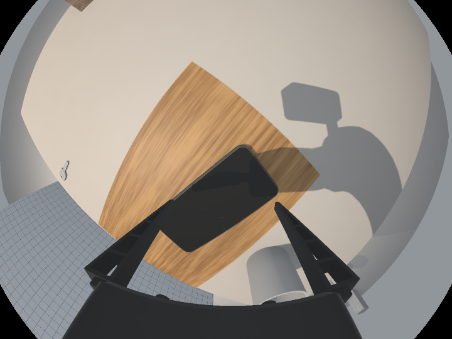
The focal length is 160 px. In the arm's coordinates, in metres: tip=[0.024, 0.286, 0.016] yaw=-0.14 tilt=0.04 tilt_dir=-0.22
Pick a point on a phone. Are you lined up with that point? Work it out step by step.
Phone: pixel (219, 199)
Going straight down, the gripper lands at: (223, 191)
Gap right in the picture ≈ -0.005 m
Gap up in the picture ≈ -0.011 m
Picture right, in the arm's axes = (cos(yaw), sin(yaw)) = (cos(-0.14), sin(-0.14)) = (0.990, -0.140)
Picture up, in the arm's axes = (-sin(yaw), cos(yaw)) = (0.140, 0.990)
Move = gap right * picture right + gap up * picture up = -0.005 * (0.990, -0.140) + (-0.011) * (0.140, 0.990) = (-0.006, -0.010) m
Target = tip + move = (0.024, 0.286) + (-0.006, -0.010) = (0.018, 0.276) m
Distance to move = sqrt((-0.006)^2 + (-0.010)^2) = 0.012 m
Lined up (within 0.02 m)? 0.012 < 0.02, so yes
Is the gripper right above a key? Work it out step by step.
Key: pixel (63, 171)
Going straight down, the gripper lands at: (223, 191)
Gap right in the picture ≈ -0.274 m
Gap up in the picture ≈ 0.018 m
Picture right, in the arm's axes = (cos(yaw), sin(yaw)) = (cos(-0.14), sin(-0.14)) = (0.990, -0.140)
Picture up, in the arm's axes = (-sin(yaw), cos(yaw)) = (0.140, 0.990)
Move = gap right * picture right + gap up * picture up = -0.274 * (0.990, -0.140) + 0.018 * (0.140, 0.990) = (-0.269, 0.056) m
Target = tip + move = (0.024, 0.286) + (-0.269, 0.056) = (-0.245, 0.342) m
Distance to move = sqrt((-0.269)^2 + 0.056^2) = 0.275 m
Lined up (within 0.02 m)? 0.275 >= 0.02, so no
